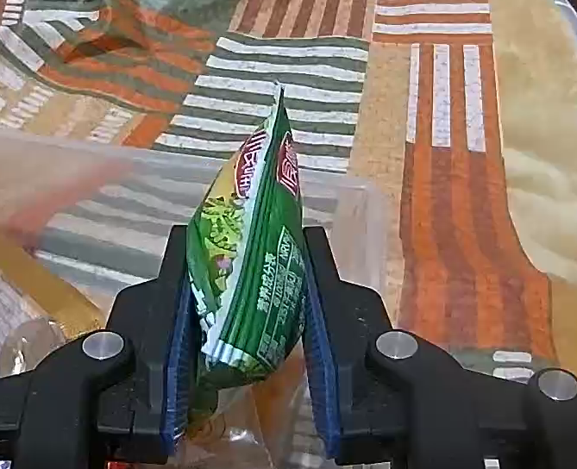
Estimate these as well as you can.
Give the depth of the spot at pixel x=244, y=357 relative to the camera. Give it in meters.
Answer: 0.094 m
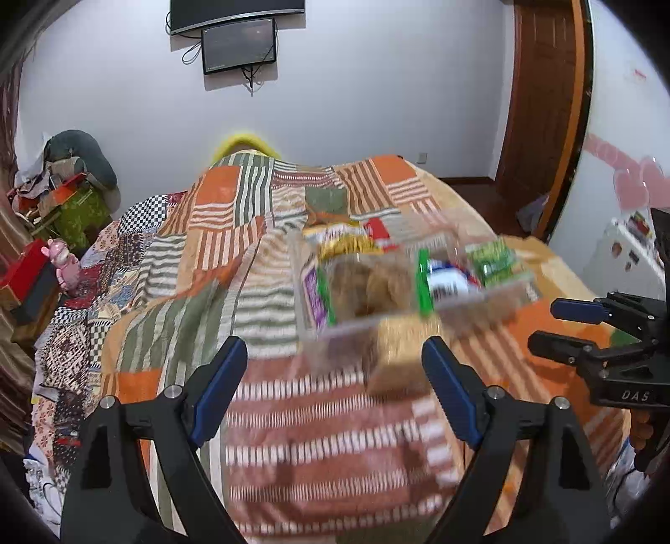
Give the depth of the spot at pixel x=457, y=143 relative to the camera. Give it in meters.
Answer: 1.718 m
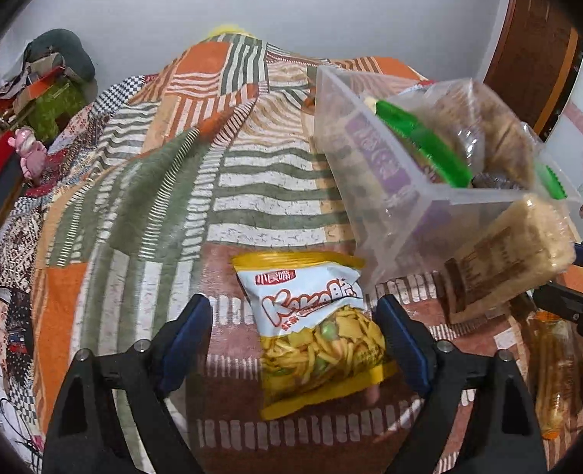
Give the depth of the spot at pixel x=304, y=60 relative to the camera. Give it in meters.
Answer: 0.544 m
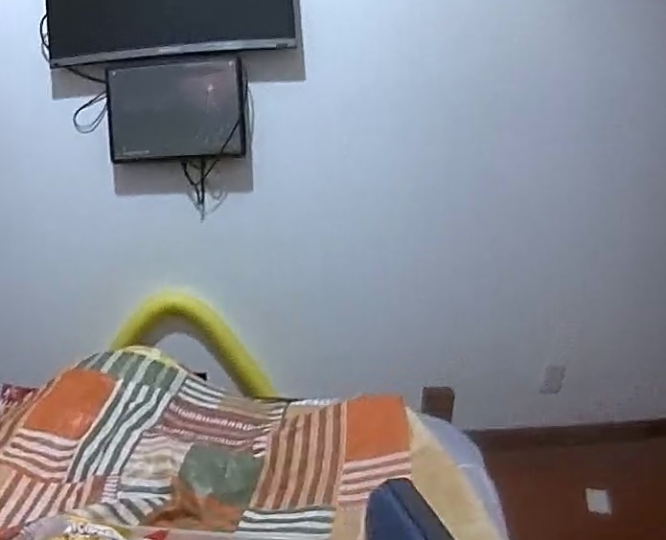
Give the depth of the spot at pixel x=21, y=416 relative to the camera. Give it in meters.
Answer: 0.839 m
